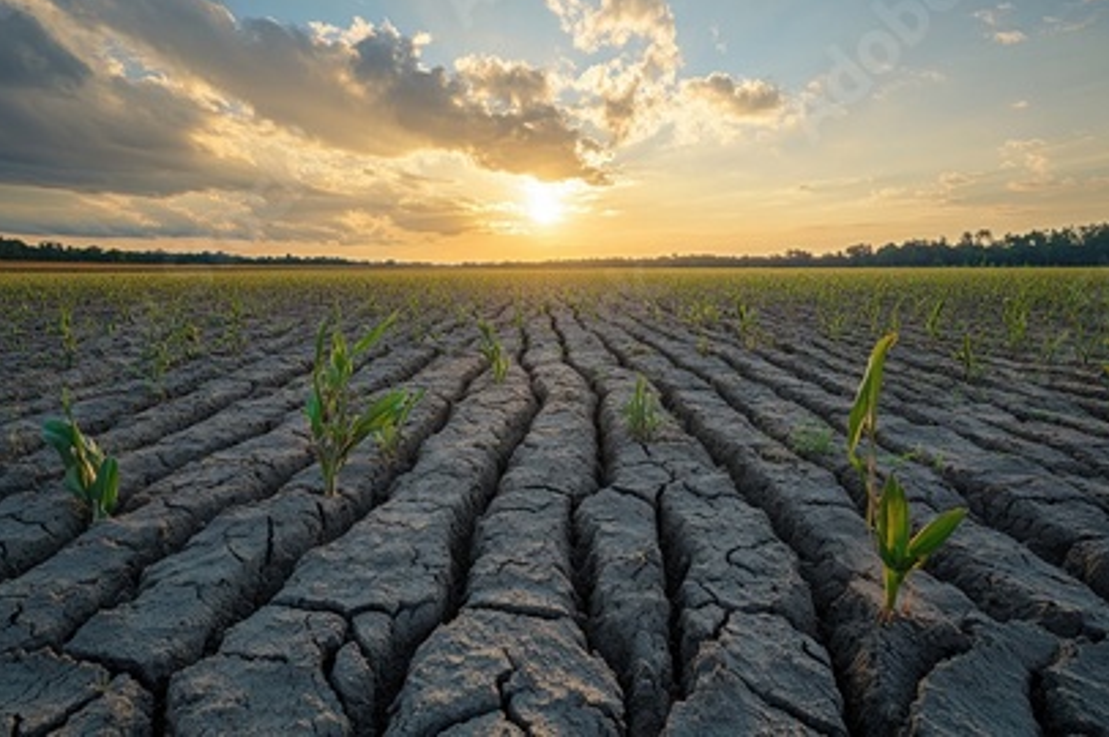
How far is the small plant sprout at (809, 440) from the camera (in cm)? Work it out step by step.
Opposite edges: (789, 440), (833, 440)
True size ≈ 22.9 cm
Size in the image = 833 − 789 = 44 px
Focal length ≈ 650 px
Depth = focal length × true size / size in the image = 650 × 22.9 / 44 = 338.3 cm
